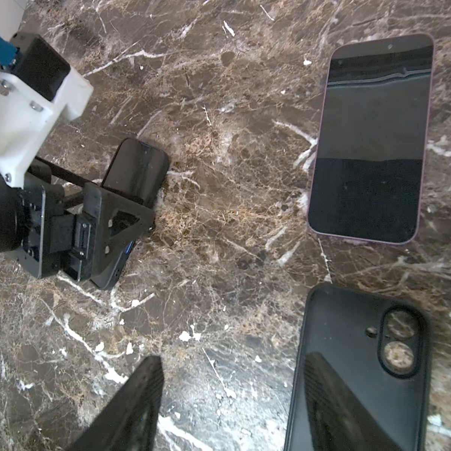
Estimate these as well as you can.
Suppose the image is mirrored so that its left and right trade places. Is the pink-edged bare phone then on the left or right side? Left.
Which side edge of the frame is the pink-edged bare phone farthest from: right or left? Left.
